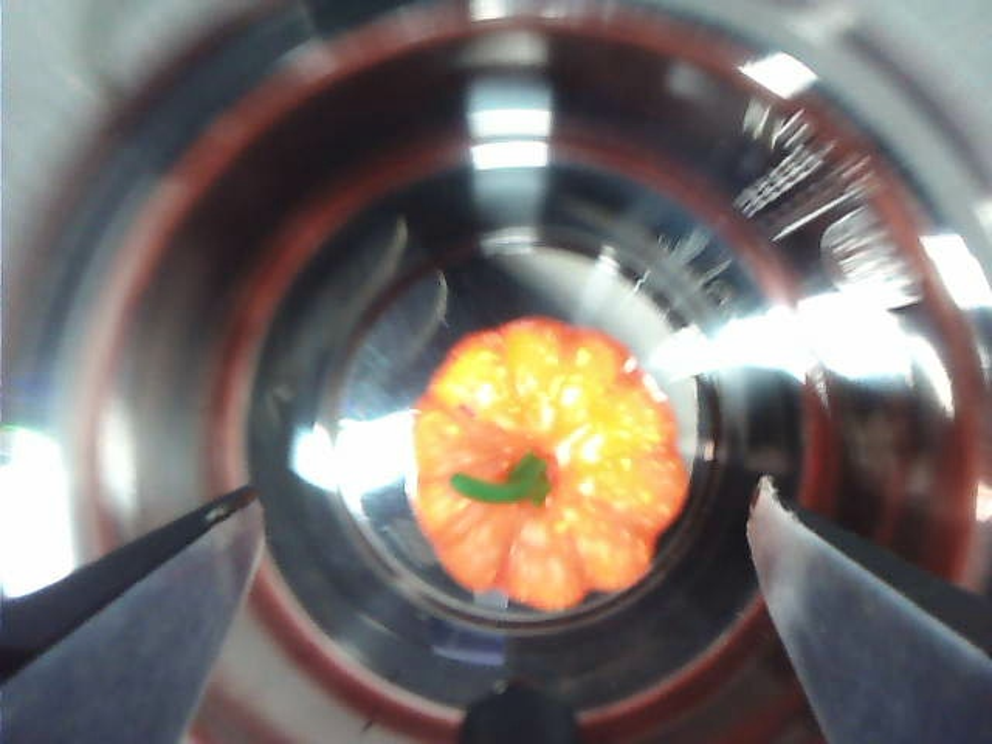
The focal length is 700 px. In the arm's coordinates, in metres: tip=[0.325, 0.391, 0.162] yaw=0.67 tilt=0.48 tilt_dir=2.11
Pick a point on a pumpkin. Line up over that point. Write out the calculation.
Pumpkin: at (552, 461)
Where the gripper would land: (496, 491)
Gap right in the picture: about 0.015 m
Gap up in the picture: about 0.007 m
Picture right, in the arm's axes = (cos(yaw), sin(yaw)) = (cos(0.67), sin(0.67)) = (0.784, 0.621)
Picture up, in the arm's axes = (-sin(yaw), cos(yaw)) = (-0.621, 0.784)
Move = gap right * picture right + gap up * picture up = 0.015 * (0.784, 0.621) + 0.007 * (-0.621, 0.784) = (0.007, 0.015) m
Target = tip + move = (0.325, 0.391) + (0.007, 0.015) = (0.332, 0.406) m
Length of the move = sqrt(0.007^2 + 0.015^2) = 0.017 m
Lined up before moving (within 0.02 m)? 0.017 < 0.02, so yes
